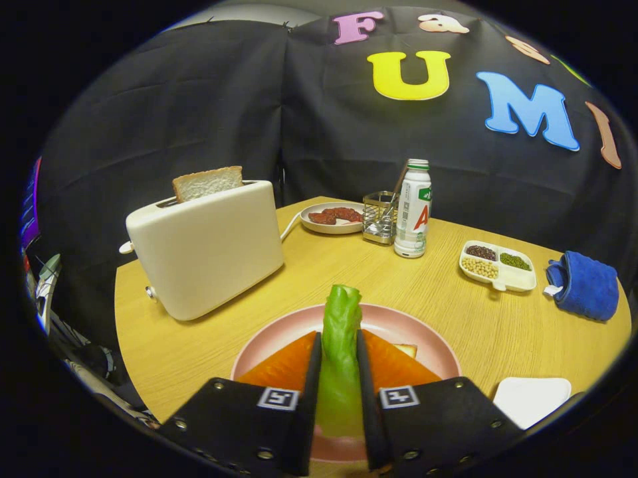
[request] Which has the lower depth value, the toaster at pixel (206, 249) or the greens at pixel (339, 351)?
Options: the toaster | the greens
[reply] the greens
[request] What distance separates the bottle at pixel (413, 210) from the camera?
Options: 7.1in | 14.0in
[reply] 14.0in
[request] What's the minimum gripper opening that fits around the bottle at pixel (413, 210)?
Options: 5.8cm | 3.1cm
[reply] 5.8cm
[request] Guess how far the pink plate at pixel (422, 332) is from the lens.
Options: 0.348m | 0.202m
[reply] 0.202m
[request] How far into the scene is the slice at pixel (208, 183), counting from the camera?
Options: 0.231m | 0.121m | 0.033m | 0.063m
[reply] 0.231m
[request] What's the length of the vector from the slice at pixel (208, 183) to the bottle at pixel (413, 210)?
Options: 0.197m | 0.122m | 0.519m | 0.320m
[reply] 0.320m
